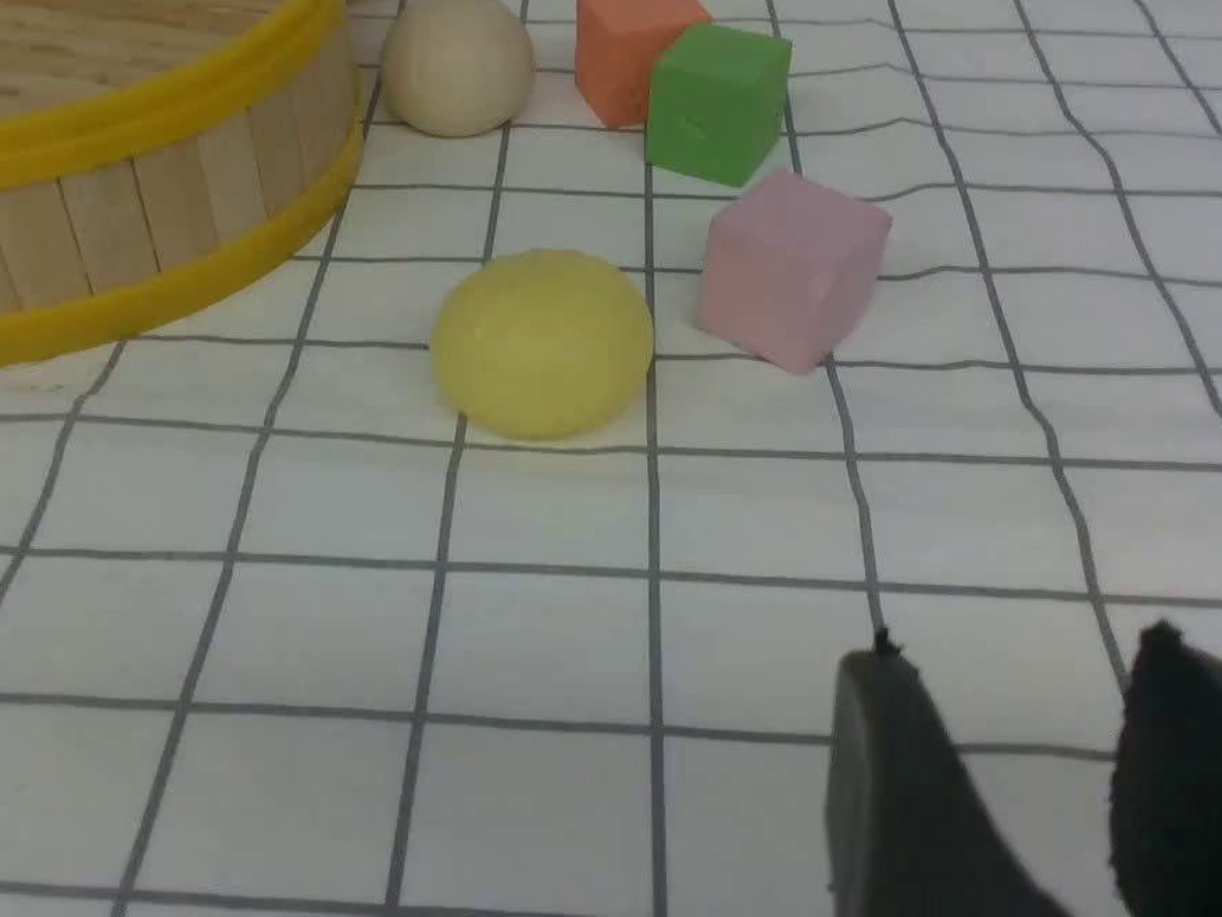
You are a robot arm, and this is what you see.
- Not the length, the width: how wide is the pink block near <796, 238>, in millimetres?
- ~47 millimetres.
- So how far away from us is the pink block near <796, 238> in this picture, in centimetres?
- ~31.7 centimetres.
